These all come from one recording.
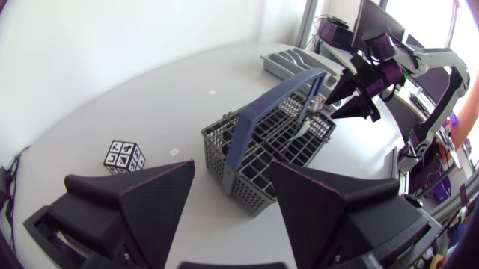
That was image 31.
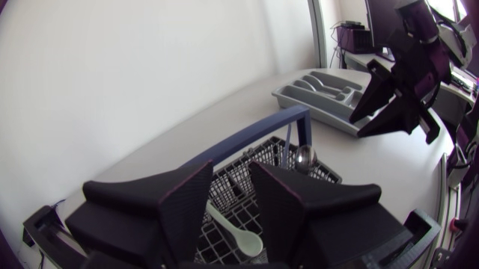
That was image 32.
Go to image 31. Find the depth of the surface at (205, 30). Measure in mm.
Estimated at 678 millimeters.
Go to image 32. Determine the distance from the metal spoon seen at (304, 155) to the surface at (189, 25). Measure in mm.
It comes to 631 millimeters.
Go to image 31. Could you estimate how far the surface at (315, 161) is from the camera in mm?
About 372 millimeters.
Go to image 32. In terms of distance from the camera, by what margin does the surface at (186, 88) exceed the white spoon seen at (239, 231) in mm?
About 510 millimeters further away.
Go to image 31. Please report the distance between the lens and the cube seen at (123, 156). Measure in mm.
About 262 millimeters from the camera.
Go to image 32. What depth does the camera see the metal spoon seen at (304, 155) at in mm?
Looks like 209 millimeters.
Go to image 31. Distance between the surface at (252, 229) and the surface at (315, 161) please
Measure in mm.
Roughly 226 millimeters in a straight line.
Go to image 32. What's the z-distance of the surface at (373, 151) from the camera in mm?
About 316 millimeters.
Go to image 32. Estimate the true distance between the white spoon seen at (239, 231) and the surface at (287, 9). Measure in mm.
It's about 1161 millimeters.
